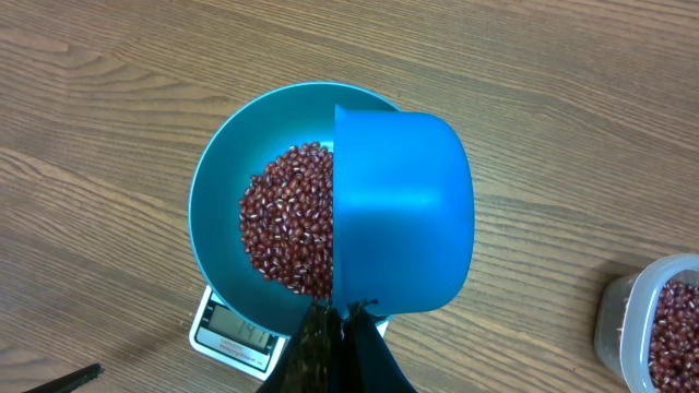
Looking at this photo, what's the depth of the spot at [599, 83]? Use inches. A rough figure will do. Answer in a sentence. The image puts the spot at [599, 83] at a depth of 13 inches.
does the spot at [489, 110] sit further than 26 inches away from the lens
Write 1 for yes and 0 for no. 0
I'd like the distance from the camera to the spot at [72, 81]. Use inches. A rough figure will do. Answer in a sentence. The distance from the camera to the spot at [72, 81] comes out to 14 inches.
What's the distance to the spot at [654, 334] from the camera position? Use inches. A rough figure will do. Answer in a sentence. The estimated depth of the spot at [654, 334] from the camera is 10 inches.
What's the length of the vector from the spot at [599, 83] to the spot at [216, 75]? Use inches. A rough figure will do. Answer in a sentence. The vector from the spot at [599, 83] to the spot at [216, 75] has a length of 15 inches.
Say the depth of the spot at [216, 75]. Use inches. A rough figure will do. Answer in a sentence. The camera depth at the spot at [216, 75] is 14 inches.
